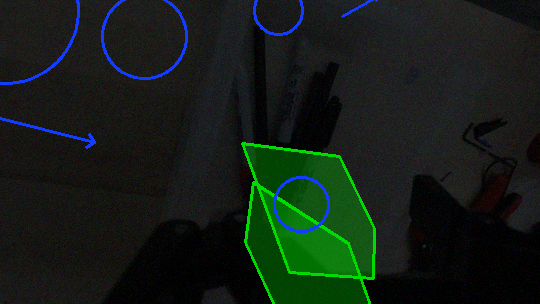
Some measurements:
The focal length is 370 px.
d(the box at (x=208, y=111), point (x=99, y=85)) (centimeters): 14
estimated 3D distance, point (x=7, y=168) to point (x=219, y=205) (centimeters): 17
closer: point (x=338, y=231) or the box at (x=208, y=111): box at (x=208, y=111)
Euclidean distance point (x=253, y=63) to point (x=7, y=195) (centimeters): 22
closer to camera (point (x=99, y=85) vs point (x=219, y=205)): point (x=99, y=85)
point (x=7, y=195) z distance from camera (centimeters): 29
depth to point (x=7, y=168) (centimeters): 28
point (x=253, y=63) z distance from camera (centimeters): 28
